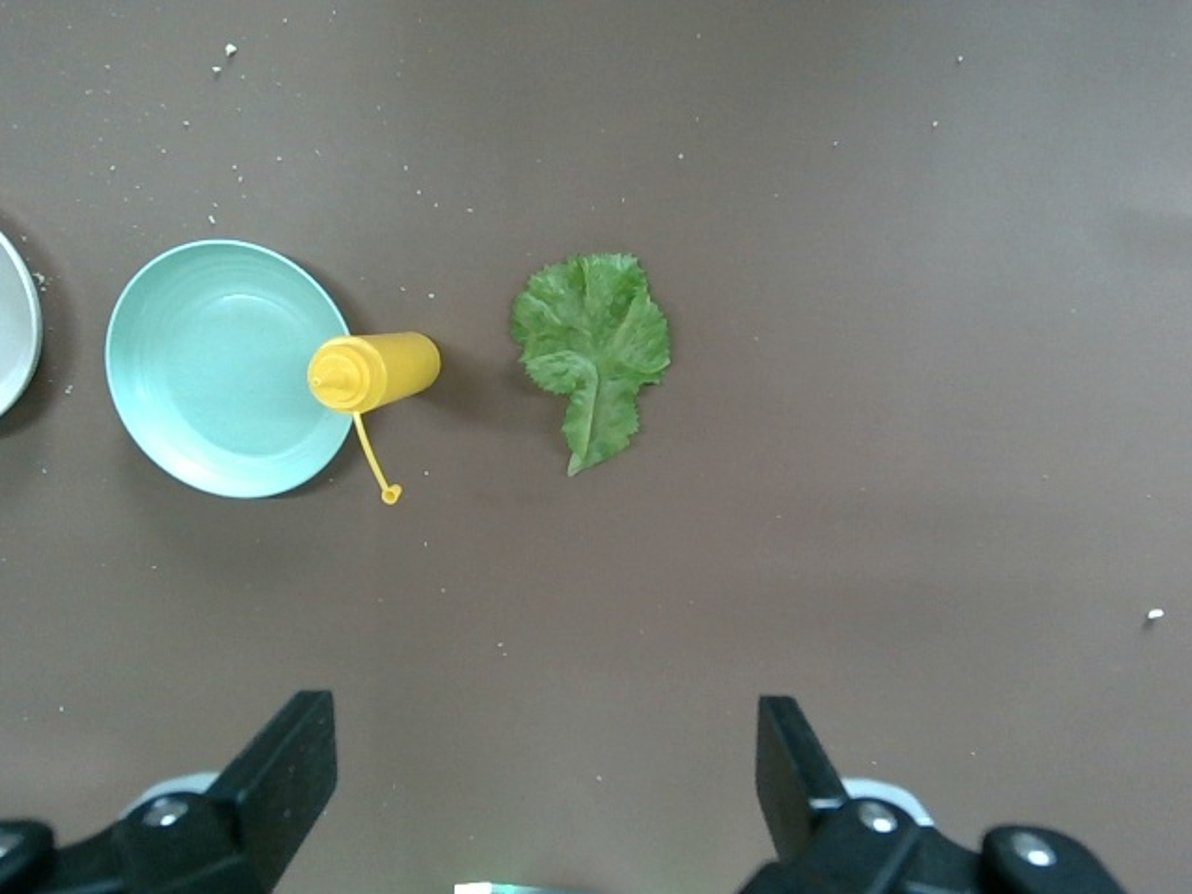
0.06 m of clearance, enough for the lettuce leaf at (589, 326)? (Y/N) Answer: N
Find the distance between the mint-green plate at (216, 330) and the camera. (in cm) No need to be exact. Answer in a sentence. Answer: Measured from the camera, the mint-green plate at (216, 330) is 57 cm away.
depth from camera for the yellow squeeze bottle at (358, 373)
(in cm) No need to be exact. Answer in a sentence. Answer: From the viewpoint of this photo, the yellow squeeze bottle at (358, 373) is 42 cm away.
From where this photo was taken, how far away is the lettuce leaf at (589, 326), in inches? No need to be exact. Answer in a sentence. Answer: In camera coordinates, the lettuce leaf at (589, 326) has a depth of 22 in.
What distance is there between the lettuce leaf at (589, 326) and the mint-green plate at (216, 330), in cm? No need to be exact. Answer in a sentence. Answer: As the crow flies, the lettuce leaf at (589, 326) to the mint-green plate at (216, 330) is 29 cm.
